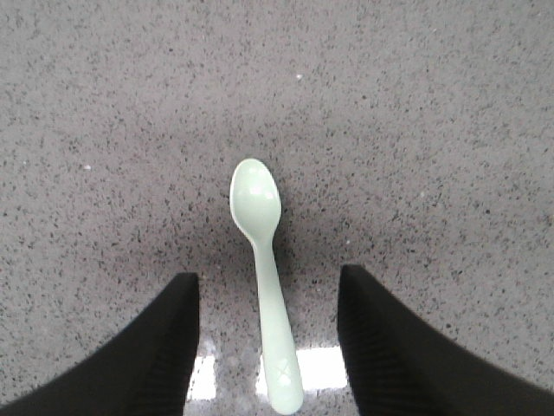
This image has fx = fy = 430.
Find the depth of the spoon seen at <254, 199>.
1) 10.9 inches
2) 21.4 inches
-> 1
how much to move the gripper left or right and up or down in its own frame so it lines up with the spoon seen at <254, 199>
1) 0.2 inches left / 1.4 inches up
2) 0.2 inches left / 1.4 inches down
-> 2
